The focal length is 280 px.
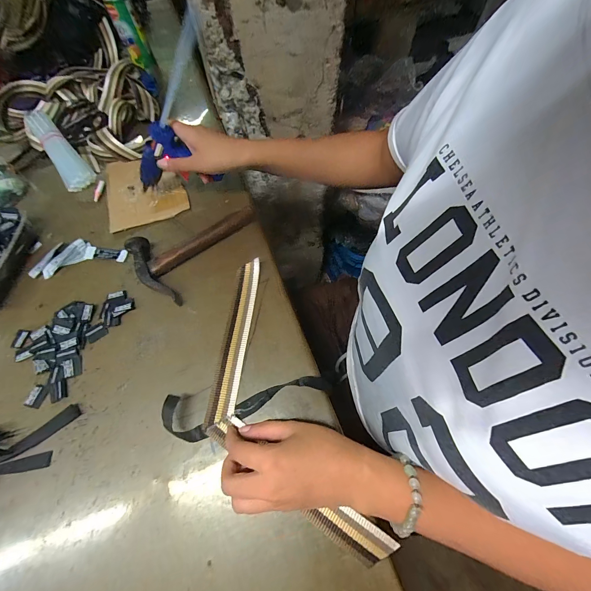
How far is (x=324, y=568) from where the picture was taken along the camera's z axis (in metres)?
0.260

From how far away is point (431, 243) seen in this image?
20.6 cm

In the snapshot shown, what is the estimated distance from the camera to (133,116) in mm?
531

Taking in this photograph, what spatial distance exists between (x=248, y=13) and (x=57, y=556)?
2.116 ft

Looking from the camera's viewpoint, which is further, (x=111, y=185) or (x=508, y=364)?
(x=111, y=185)

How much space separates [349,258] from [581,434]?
2.568 feet

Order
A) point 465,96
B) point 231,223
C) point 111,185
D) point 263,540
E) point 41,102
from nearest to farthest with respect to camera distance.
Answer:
point 465,96 → point 263,540 → point 231,223 → point 111,185 → point 41,102

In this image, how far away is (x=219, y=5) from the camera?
344 mm

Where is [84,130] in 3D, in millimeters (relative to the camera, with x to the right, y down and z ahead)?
(-429, -335, 546)

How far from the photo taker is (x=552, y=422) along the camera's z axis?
5.83 inches

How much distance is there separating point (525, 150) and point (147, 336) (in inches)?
15.79

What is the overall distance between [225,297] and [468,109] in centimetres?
31.3

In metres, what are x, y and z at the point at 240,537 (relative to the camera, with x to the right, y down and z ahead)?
(-0.053, 0.226, 0.268)

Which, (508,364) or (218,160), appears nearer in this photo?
(508,364)

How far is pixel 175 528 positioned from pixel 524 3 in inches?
19.61

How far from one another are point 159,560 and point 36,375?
25.3 centimetres

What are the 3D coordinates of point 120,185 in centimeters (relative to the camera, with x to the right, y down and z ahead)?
(-30.9, -19.5, 47.8)

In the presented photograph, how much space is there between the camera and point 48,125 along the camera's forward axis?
1.646 ft

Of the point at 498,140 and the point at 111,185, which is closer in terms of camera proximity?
the point at 498,140

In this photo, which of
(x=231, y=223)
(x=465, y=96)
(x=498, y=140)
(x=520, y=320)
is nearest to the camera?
(x=520, y=320)

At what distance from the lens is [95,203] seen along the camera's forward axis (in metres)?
0.460

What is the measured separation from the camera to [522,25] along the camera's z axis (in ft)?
0.578

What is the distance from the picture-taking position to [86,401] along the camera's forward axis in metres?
0.326
